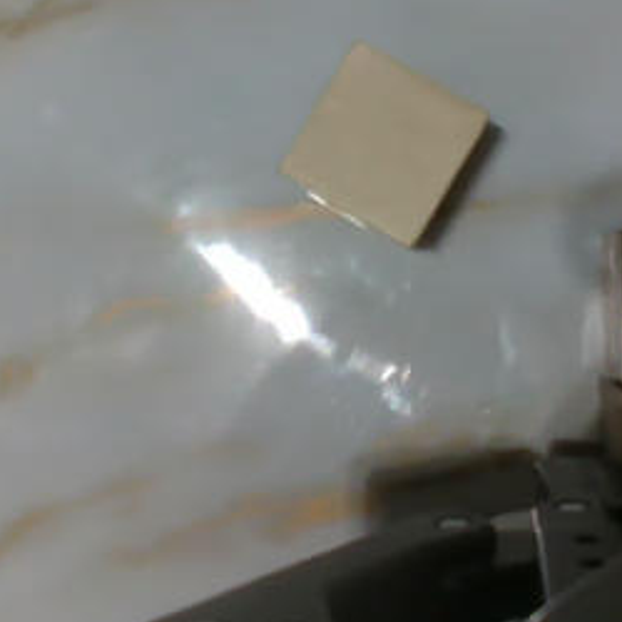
The real width of the lone block is roughly 2.9 cm.
The lone block appears at a camera distance of 21.0 cm.
